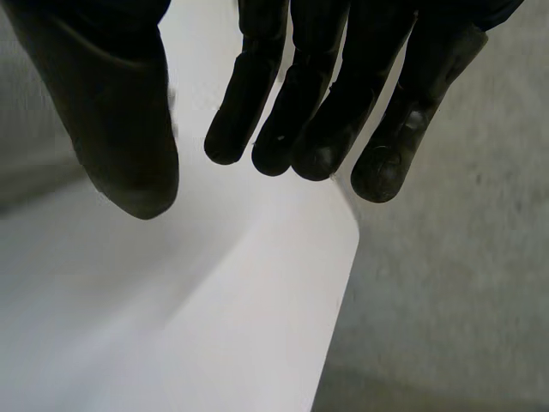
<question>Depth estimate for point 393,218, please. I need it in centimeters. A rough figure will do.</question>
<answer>Around 61cm.</answer>
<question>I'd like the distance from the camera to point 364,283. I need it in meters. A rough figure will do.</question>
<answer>I'd say 0.68m.</answer>
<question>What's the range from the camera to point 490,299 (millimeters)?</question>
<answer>I'd say 590mm.</answer>
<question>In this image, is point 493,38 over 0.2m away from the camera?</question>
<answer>yes</answer>
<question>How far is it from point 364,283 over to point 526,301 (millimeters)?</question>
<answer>Around 271mm, point to point.</answer>
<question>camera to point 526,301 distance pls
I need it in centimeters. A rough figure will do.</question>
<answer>57cm or so.</answer>
